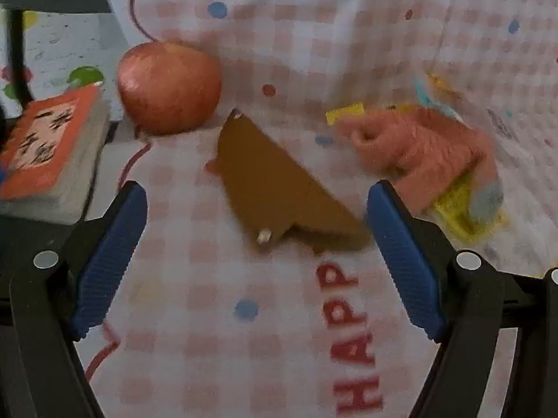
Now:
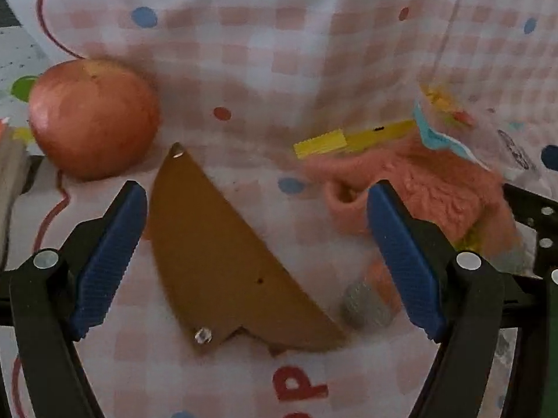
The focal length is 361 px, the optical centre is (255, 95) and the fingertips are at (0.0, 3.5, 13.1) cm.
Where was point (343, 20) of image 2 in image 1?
[363, 16]
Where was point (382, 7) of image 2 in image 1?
[391, 8]
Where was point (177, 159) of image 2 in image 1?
[237, 120]
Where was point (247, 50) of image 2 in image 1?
[292, 38]
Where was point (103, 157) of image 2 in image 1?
[184, 113]
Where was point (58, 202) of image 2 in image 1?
[140, 148]
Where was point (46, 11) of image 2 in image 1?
[137, 2]
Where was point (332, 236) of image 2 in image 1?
[358, 173]
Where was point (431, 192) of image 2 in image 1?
[432, 141]
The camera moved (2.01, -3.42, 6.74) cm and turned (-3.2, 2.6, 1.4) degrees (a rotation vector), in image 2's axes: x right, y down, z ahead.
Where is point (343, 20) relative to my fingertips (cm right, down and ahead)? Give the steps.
In image 1: (363, 16)
Lens distortion: small
Corrected for the turn = (363, 16) rotated by (3.2, -2.6, -1.4) degrees = (345, -7)
Shift in y = -7 − 20 = -27 px
Pixels from centre = -7 − 95 = -102 px
Depth = (focal length × move down − pixels from centre × move ahead) ÷ shift = (361 × (-3.42) − (-102) × 6.74) ÷ (-27) = (-1234.62 − (-687.48)) ÷ (-27) = -547.14 ÷ (-27) = 20.3 cm
Right of the camera ≈ 5.2 cm
Down from the camera ≈ -4.3 cm
Offset = (right, down, depth) − fingertips = (5.2, -4.3, 20.3) − (0.0, 3.5, 13.1) = (5.2, -7.8, 7.2) cm
Between the fingers? no
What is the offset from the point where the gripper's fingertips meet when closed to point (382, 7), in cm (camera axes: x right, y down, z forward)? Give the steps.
In image 1: (391, 8)
Lens distortion: too large to triangulate
Estimated depth ≈ 19.7 cm
Right of the camera ≈ 7.4 cm
Down from the camera ≈ -5.1 cm
Offset = (right, down, depth) − fingertips = (7.4, -5.1, 19.7) − (0.0, 3.5, 13.1) = (7.4, -8.6, 6.6) cm
Between the fingers? no
